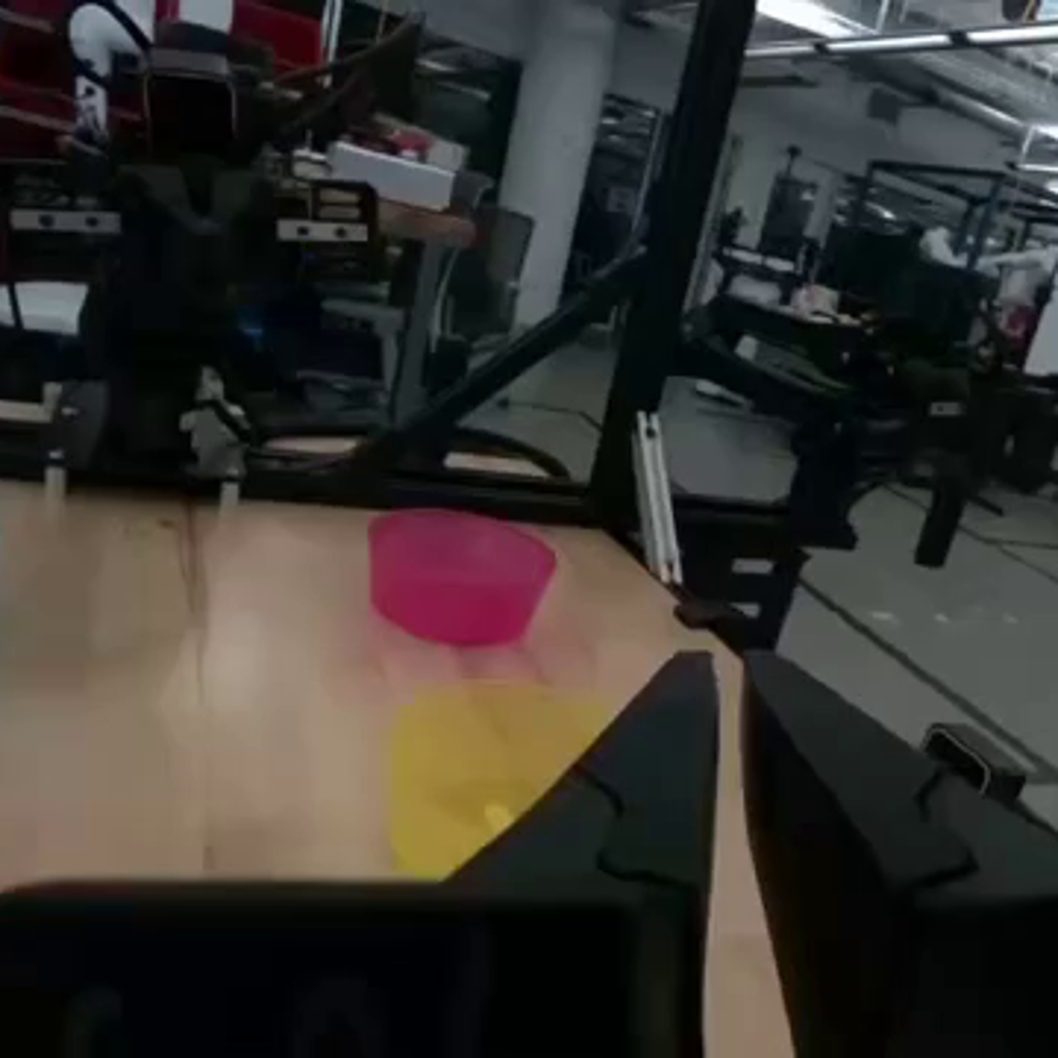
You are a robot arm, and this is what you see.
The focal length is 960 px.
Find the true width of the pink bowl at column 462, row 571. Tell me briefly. Close to 108 mm.
